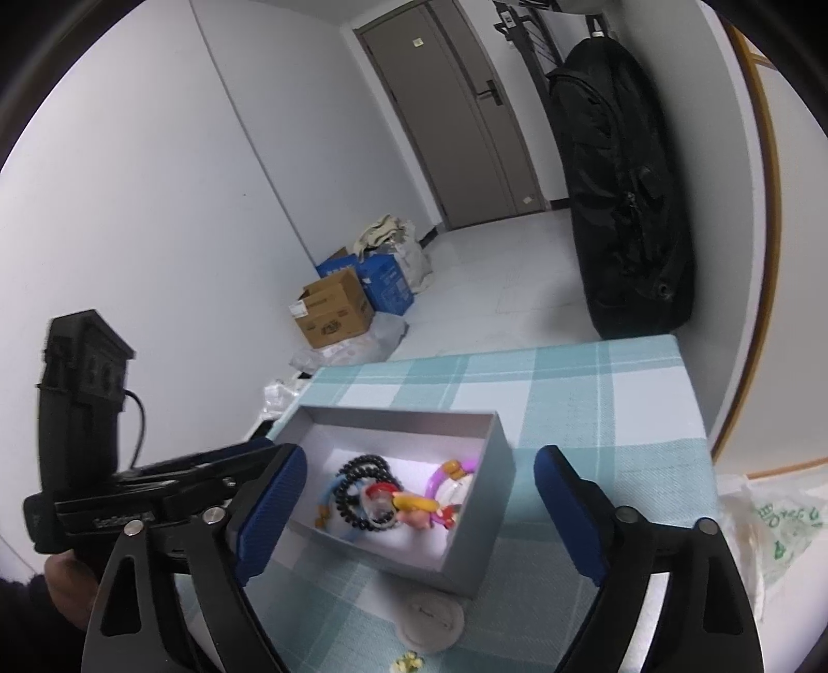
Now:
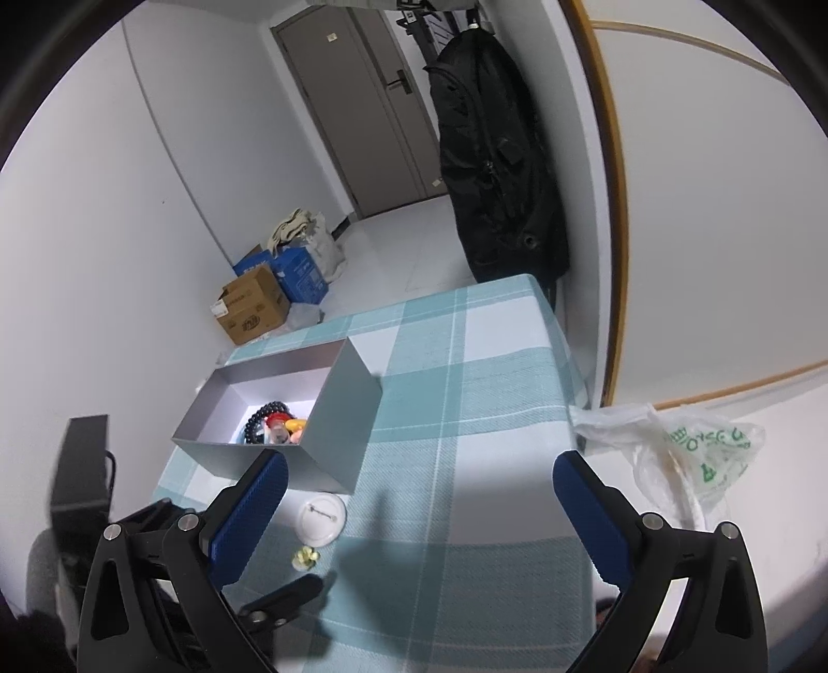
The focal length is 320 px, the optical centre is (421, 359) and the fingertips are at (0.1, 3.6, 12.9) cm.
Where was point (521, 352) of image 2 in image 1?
[678, 442]
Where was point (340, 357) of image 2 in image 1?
[490, 440]
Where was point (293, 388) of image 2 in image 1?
[398, 445]
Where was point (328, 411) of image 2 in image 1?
[472, 514]
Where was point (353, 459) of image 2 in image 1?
[480, 559]
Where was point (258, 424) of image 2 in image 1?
[353, 485]
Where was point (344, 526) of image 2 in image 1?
[461, 636]
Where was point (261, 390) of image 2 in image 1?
[356, 438]
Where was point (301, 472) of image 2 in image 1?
[421, 577]
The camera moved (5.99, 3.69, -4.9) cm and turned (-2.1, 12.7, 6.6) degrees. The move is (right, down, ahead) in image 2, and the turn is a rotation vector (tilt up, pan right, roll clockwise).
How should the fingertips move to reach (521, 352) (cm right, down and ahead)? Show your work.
In image 1: (678, 442)
Lens distortion: too large to triangulate
Estimated depth ≈ 24.4 cm
Right of the camera ≈ 7.9 cm
Down from the camera ≈ -0.6 cm
From the fingertips = (right, down, depth) − fingertips = (7.9, -0.6, 24.4) − (0.1, 3.6, 12.9) = (7.8, -4.2, 11.5) cm
Would the fingertips close on that exact spot? no
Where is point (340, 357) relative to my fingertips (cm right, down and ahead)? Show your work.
In image 1: (490, 440)
Lens distortion: small
Without the rotation = (490, 440) rotated by (2.1, -12.7, -6.6) degrees = (426, 422)
Parallax in x = 426 − 340 = 86 px
Pixels from centre = 426 − 421 = 5 px
Depth = (focal length × move right − pixels from centre × move ahead) / parallax = (320 × 5.99 − 5 × (-4.9)) / 86 = (1916.8 − (-24.5)) / 86 = 1941.3 / 86 = 22.6 cm
Right of the camera = (x − centre x) × depth / focal length = (340 − 421) × 22.6 / 320 = -5.7 cm
Down from the camera = (y − centre y) × depth / focal length = (357 − 359) × 22.6 / 320 = -0.1 cm
From the fingertips = (right, down, depth) − fingertips = (-5.7, -0.1, 22.6) − (0.1, 3.6, 12.9) = (-5.8, -3.7, 9.7) cm
Would the fingertips close on that exact spot? no
